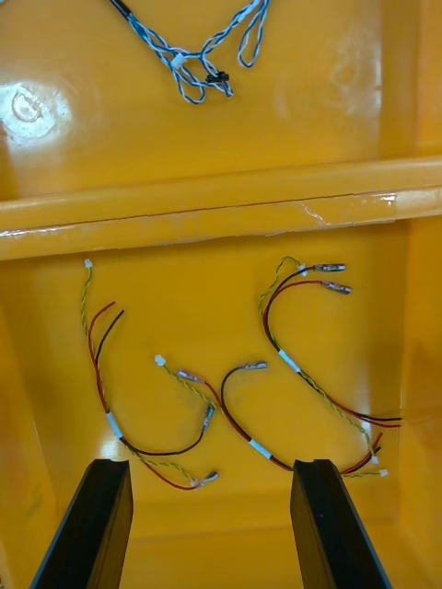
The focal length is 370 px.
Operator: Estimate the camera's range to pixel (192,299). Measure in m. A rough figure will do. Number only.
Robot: 0.27
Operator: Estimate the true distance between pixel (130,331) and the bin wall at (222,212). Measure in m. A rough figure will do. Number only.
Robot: 0.13
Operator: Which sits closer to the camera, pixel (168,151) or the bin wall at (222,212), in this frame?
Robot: bin wall at (222,212)
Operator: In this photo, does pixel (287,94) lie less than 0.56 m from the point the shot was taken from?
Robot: yes
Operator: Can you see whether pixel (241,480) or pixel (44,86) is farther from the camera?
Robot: pixel (241,480)
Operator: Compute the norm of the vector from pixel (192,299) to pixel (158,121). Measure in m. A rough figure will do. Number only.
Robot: 0.12
